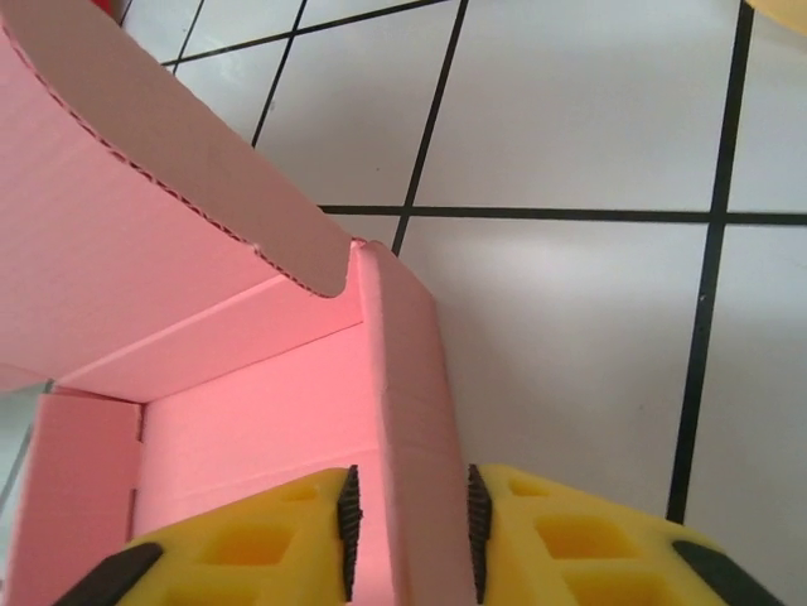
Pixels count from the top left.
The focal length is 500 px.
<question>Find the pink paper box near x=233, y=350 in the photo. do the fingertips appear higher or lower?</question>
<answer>Lower</answer>
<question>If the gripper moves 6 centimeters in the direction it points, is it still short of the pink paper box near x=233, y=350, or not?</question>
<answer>Yes</answer>
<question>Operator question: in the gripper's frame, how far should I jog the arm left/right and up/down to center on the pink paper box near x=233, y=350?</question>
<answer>6.3 centimeters left; 2.0 centimeters down</answer>
